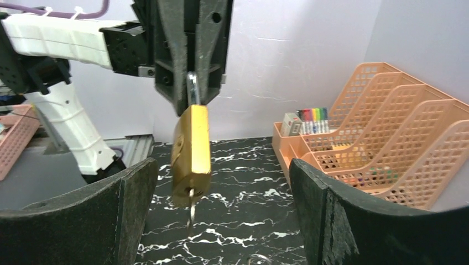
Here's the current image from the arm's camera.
estimated width of the small box near (292, 121) (centimeters)	5.4
depth to the peach organizer near (395, 150) (centimeters)	57.4
the small box near (292, 121) camera range (centimeters)	70.8
